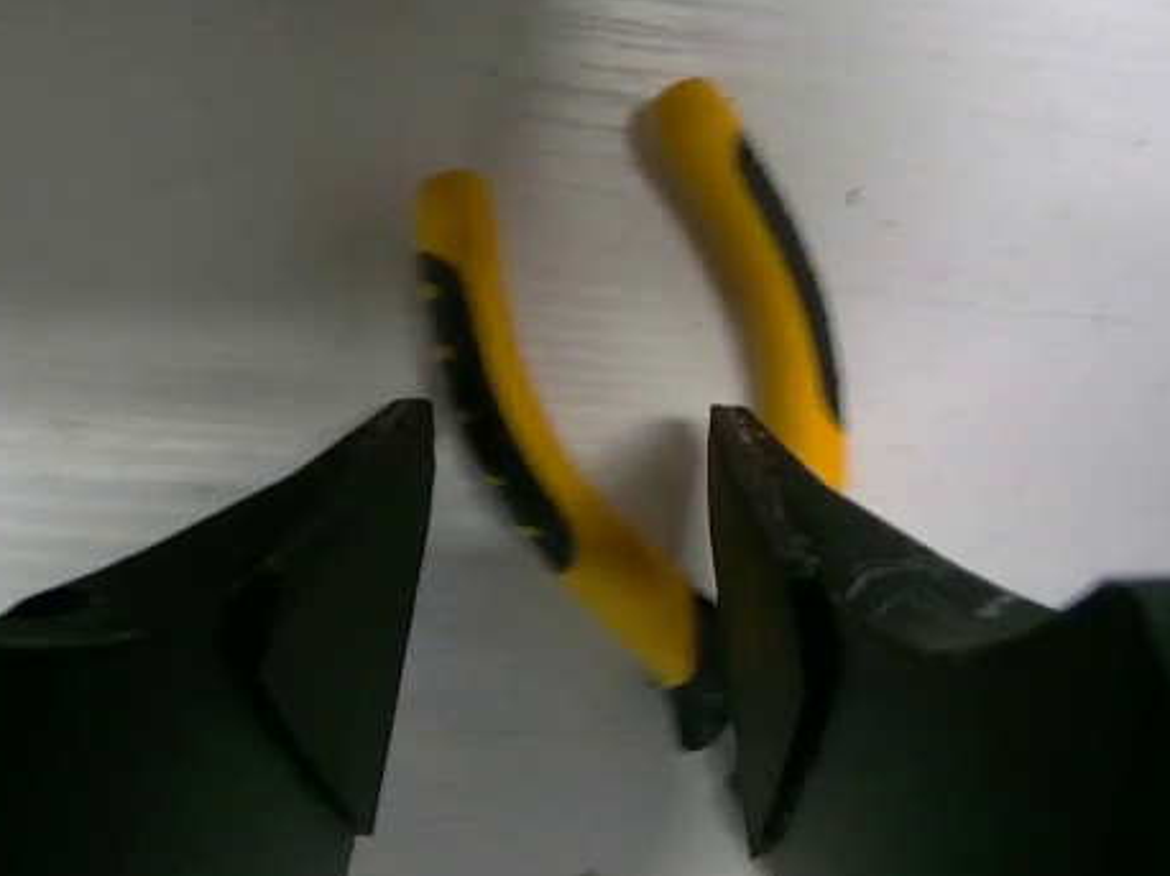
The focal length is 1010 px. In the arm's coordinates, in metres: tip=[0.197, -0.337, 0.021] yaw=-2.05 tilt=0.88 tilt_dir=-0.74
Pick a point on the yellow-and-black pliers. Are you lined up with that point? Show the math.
Yellow-and-black pliers: pixel (634, 588)
Where the gripper would land, going straight down: (565, 423)
Error right in the image ≈ 0.011 m
Error up in the image ≈ -0.025 m
Image right, in the arm's axes = (cos(yaw), sin(yaw)) = (cos(-2.05), sin(-2.05)) = (-0.461, -0.887)
Image up, in the arm's axes = (-sin(yaw), cos(yaw)) = (0.887, -0.461)
Move = error right × image right + error up × image up = 0.011 × (-0.461, -0.887) + (-0.025) × (0.887, -0.461) = (-0.027, 0.002) m
Target = tip + move = (0.197, -0.337) + (-0.027, 0.002) = (0.170, -0.335) m
Length of the move = √((-0.027)² + 0.002²) = 0.027 m
Lined up (within 0.02 m)? 0.027 ≥ 0.02, so no
